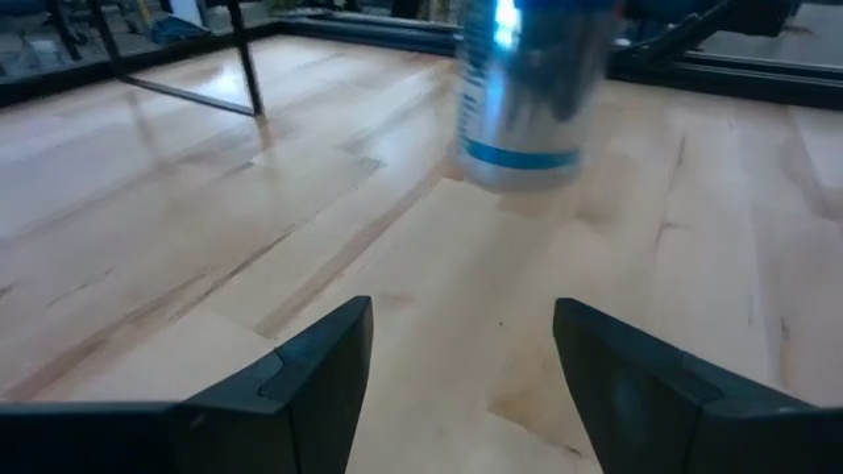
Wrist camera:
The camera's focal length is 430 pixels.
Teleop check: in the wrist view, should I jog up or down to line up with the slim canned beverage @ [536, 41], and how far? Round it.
up by 8 cm
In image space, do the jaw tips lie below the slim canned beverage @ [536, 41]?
yes
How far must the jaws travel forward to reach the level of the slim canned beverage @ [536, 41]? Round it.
14 cm
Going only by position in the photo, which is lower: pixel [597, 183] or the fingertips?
the fingertips
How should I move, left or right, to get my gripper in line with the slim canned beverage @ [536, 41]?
right
